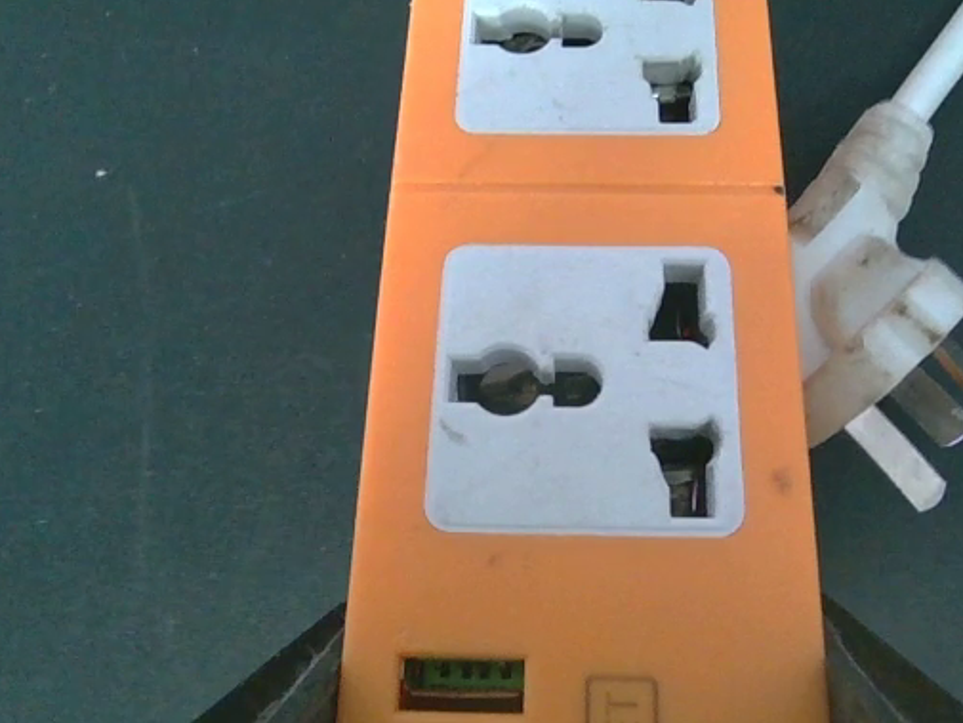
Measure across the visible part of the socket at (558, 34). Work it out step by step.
True size ≈ 3.3 cm
Opposite edges: (462, 34), (714, 34)
Size in the image = 714 - 462 = 252 px
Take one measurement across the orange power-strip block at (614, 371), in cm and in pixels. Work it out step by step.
True size ≈ 4.7 cm
Opposite edges: (372, 371), (798, 371)
Size in the image = 798 - 372 = 426 px
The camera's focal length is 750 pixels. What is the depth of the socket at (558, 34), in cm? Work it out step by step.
Distance = focal length * true size / size in the image = 750 * 3.3 / 252 = 9.8 cm
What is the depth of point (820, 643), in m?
0.074
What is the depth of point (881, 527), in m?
0.127
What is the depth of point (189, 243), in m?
0.149
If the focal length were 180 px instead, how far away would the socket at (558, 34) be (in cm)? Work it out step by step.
Distance = focal length * true size / size in the image = 180 * 3.3 / 252 = 2.4 cm
